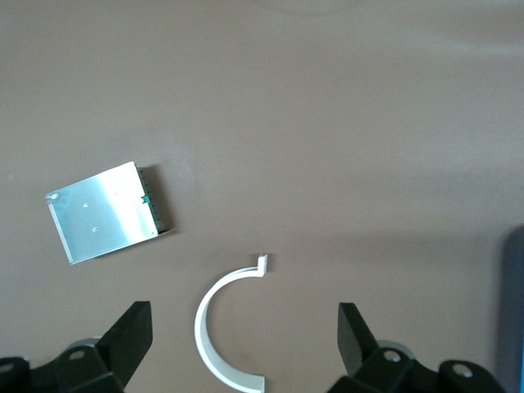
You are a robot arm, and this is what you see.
Relative to the hand, does the white curved strip seen at (221, 372) fall on the left or right?
a. right
b. left

b

What is the projected distance from the fingertips to the white curved strip seen at (221, 372) along the approach direction?
a. 0.337 meters
b. 0.169 meters
c. 0.119 meters
d. 0.239 meters

d

Robot, how far forward along the gripper's axis is the silver metal plate seen at (102, 213) from your fingertips?
a. 0.133 meters
b. 0.438 meters
c. 0.242 meters

c

What lateral and vertical jog brings the TCP onto the line toward the silver metal plate seen at (102, 213)?
a. right: 0.197 meters, down: 0.024 meters
b. right: 0.197 meters, up: 0.024 meters
c. left: 0.197 meters, down: 0.024 meters
d. left: 0.197 meters, up: 0.024 meters

d

What up/down adjustment of the end effector, in its own frame, centers it on the white curved strip seen at (221, 372)?
a. up: 0.188 meters
b. down: 0.188 meters

b

